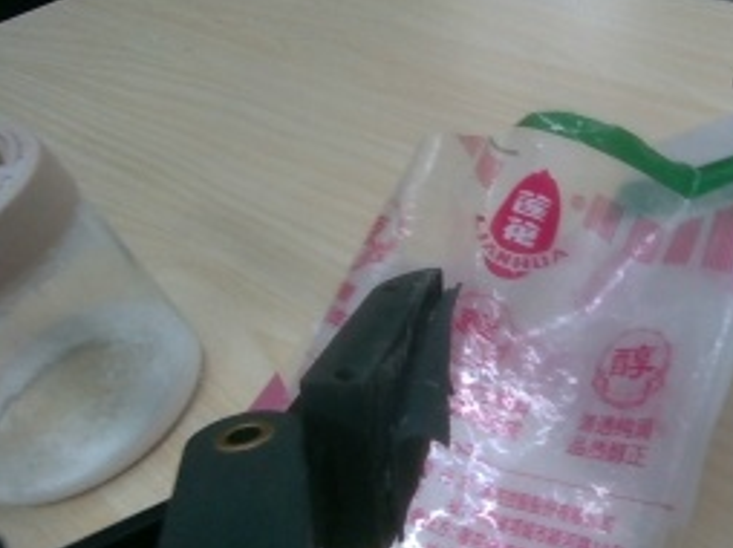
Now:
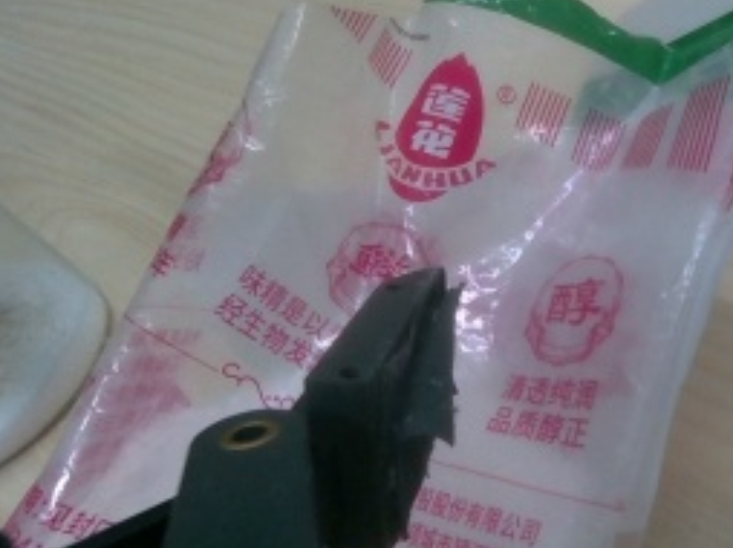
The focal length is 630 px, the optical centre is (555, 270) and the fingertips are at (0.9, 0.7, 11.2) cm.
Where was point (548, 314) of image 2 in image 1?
[611, 370]
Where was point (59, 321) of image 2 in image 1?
[165, 357]
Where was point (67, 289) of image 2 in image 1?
[171, 330]
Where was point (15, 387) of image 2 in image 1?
[128, 412]
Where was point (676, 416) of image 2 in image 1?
[713, 451]
